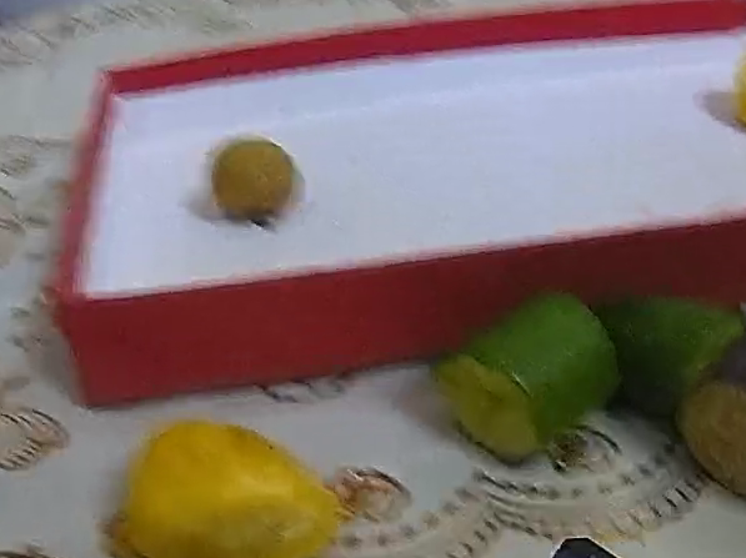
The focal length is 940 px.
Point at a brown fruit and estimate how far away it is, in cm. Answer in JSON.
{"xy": [255, 174], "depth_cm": 30.7}
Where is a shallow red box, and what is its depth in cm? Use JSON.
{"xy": [484, 162], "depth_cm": 33.7}
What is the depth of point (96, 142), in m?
0.332
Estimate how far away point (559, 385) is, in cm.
20.4
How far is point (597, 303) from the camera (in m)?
0.232
